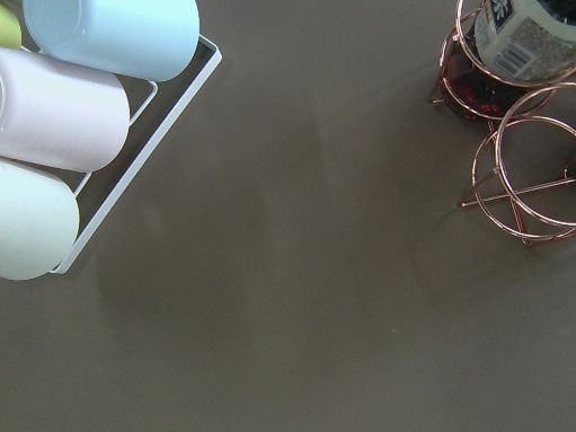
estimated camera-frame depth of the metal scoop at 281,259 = No metal scoop in view.
